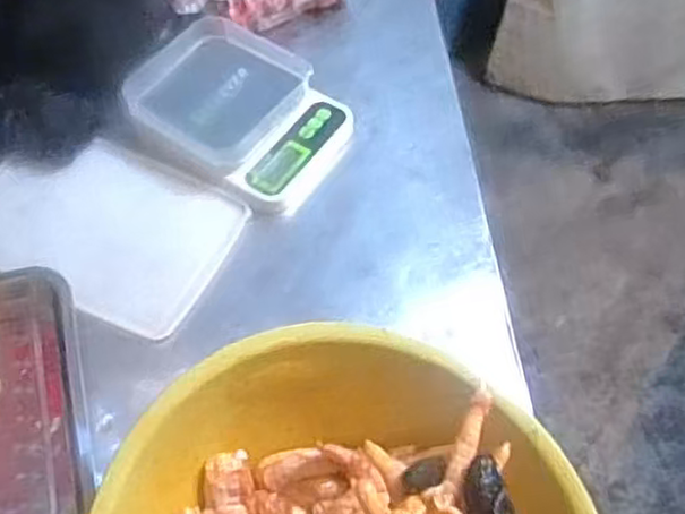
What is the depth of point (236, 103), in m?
0.78
